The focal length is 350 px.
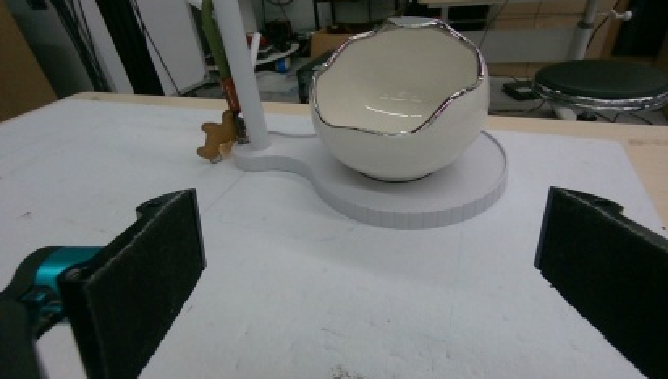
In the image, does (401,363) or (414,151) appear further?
(414,151)

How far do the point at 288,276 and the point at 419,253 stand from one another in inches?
3.44

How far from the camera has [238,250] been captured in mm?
252

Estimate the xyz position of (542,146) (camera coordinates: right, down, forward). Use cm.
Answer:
(19.5, -4.0, 32.8)

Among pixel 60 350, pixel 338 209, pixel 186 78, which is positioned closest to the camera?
pixel 60 350

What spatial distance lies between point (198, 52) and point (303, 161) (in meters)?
2.44

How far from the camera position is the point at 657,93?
847mm

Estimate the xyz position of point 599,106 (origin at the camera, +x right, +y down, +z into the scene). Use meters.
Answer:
(0.662, -0.208, 0.875)

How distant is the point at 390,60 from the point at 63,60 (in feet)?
7.53

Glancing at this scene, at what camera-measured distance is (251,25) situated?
2.95 metres

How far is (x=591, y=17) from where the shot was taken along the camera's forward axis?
143.7cm

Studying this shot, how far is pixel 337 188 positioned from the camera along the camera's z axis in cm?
28.0

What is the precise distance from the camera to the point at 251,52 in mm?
324

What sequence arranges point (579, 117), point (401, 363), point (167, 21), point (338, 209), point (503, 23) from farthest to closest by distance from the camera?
point (167, 21)
point (503, 23)
point (579, 117)
point (338, 209)
point (401, 363)

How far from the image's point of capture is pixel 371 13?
103.73 inches

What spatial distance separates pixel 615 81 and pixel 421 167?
978mm

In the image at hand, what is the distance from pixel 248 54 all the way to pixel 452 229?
220mm

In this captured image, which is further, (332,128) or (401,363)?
(332,128)

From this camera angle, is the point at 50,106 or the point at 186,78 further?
the point at 186,78

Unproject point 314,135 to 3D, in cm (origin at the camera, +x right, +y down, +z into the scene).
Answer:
(-2.0, -5.6, 36.3)

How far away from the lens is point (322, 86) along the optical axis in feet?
0.90

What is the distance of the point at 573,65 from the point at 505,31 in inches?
32.77

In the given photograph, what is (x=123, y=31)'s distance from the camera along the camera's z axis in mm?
1123
